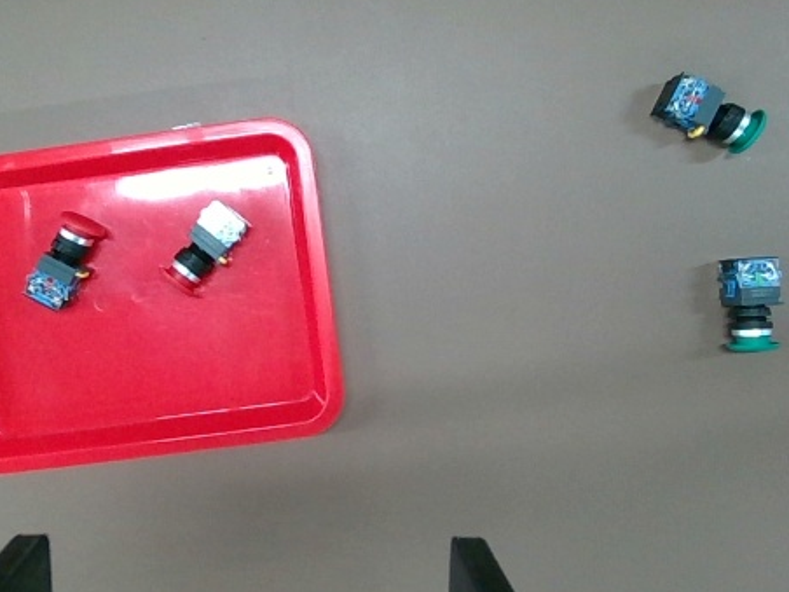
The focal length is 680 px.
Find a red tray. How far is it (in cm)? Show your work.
Position in the image: (170, 376)
Edges: (108, 140), (150, 455)
Size in the image = √((150 - 108)² + (455 - 140)²) = 318 px
True size ≈ 26.0 cm
Distance from the camera = focal length · true size / size in the image = 680 · 26.0 / 318 = 55.6 cm
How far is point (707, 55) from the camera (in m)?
0.563
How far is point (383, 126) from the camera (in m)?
0.570
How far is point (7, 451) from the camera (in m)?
0.572
